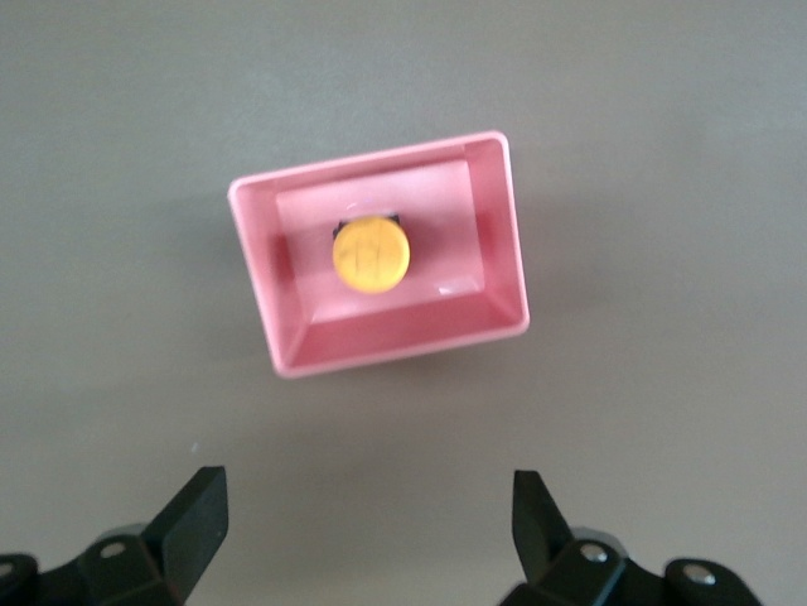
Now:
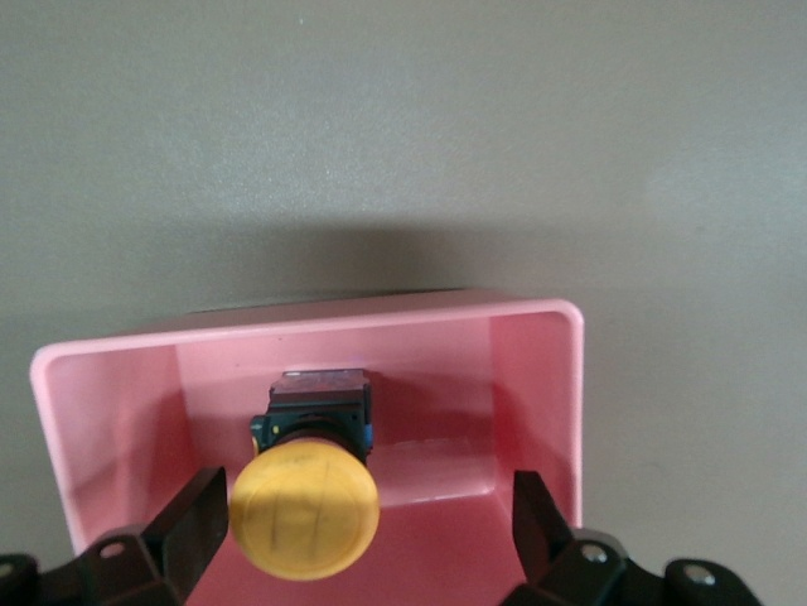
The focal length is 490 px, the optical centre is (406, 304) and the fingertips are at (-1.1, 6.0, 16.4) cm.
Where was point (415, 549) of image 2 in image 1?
[434, 317]
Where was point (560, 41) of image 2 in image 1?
out of view
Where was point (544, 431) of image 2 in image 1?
[500, 223]
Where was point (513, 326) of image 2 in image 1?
[476, 154]
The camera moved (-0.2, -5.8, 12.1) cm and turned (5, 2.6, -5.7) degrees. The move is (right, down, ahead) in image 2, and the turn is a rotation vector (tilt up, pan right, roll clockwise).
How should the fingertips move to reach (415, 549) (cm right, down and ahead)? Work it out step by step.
In image 1: (434, 317)
Lens distortion: small
Without the rotation = (434, 317) rotated by (-5, -2.6, 5.7) degrees = (408, 362)
Parallax in y = 362 − 549 = -187 px
Pixels from centre = 362 − 304 = 58 px
Depth = (focal length × move down − pixels from centre × move ahead) / parallax = (490 × (-5.8) − 58 × 12.1) / (-187) = (-2842 − 701.8) / (-187) = -3543.8 / (-187) = 19.0 cm
Right of the camera = (x − centre x) × depth / focal length = (415 − 406) × 19.0 / 490 = 0.3 cm
Down from the camera = (y − centre y) × depth / focal length = (549 − 304) × 19.0 / 490 = 9.5 cm
From the fingertips = (right, down, depth) − fingertips = (0.3, 9.5, 19.0) − (-1.1, 6.0, 16.4) = (1.4, 3.5, 2.6) cm
If I closed now, would that point be between the fingertips? no
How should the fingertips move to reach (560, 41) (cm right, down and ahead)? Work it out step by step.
In image 1: out of view, so can't triangulate
Depth by eye ≈ 18.3 cm
Right of the camera ≈ 5.8 cm
Down from the camera ≈ -10.0 cm
From the fingertips = (right, down, depth) − fingertips = (5.8, -10.0, 18.3) − (-1.1, 6.0, 16.4) = (6.9, -16.0, 1.9) cm
If I closed now, would that point be between the fingertips? no
